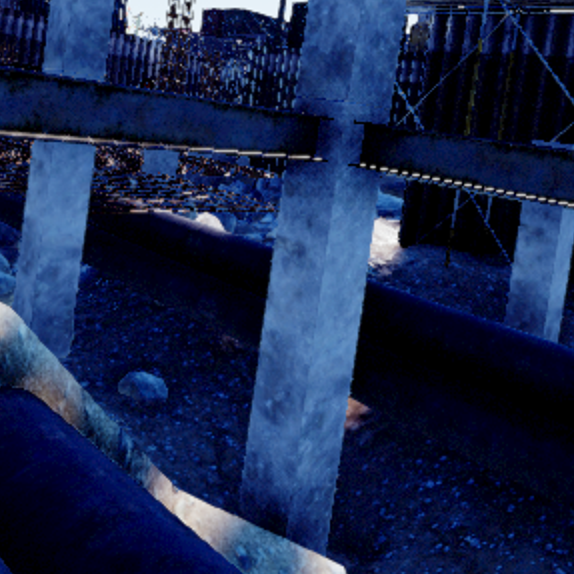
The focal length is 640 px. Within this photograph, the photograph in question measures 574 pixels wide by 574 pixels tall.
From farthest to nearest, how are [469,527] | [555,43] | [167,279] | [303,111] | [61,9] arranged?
1. [555,43]
2. [167,279]
3. [61,9]
4. [469,527]
5. [303,111]

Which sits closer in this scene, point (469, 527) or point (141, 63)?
point (469, 527)

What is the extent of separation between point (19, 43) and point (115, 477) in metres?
32.4

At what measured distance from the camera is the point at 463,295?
12719 millimetres

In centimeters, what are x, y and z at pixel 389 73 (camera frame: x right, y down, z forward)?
(90, -187, 530)

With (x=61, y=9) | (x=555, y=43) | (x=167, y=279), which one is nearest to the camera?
(x=61, y=9)

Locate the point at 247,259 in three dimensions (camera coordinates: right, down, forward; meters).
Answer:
(-0.56, -0.48, 9.64)

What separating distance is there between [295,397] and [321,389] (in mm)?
234

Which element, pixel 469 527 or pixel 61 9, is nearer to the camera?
pixel 469 527

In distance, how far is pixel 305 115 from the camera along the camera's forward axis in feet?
16.1

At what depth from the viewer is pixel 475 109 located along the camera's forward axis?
1419cm

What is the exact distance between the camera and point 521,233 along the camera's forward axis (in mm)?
9262

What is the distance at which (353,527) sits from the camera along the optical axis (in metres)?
8.18

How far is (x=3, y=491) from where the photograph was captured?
12.9ft

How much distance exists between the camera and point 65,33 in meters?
8.26

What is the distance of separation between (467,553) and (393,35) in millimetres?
5293

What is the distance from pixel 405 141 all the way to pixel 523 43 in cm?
1022

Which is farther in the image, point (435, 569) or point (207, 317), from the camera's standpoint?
point (207, 317)

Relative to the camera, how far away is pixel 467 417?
6.93 meters

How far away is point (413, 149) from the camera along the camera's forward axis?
195 inches

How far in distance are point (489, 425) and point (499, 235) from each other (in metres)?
8.31

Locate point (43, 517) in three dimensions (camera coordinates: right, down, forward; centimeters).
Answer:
(-123, 112, 371)

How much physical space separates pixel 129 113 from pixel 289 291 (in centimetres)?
226
